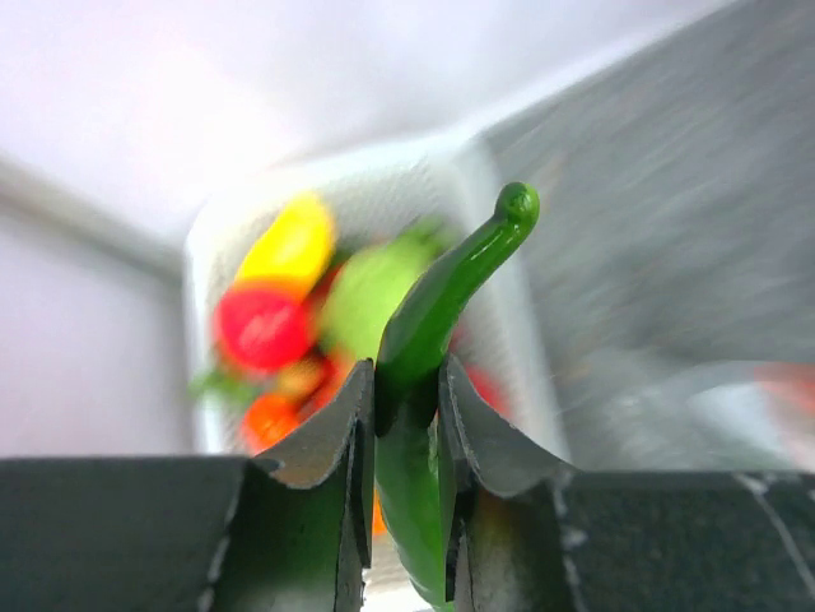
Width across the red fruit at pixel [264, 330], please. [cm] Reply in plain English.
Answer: The span of the red fruit at pixel [264, 330] from edge to edge is 7.8 cm.
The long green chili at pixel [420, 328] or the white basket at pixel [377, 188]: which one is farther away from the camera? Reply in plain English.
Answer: Seen from the camera, of the long green chili at pixel [420, 328] and the white basket at pixel [377, 188] the further one is the white basket.
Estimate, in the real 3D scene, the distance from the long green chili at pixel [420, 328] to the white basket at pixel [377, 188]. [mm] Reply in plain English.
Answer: The real-world distance between the long green chili at pixel [420, 328] and the white basket at pixel [377, 188] is approximately 329 mm.
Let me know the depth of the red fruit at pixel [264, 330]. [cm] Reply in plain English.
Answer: The red fruit at pixel [264, 330] appears at a camera distance of 38.7 cm.
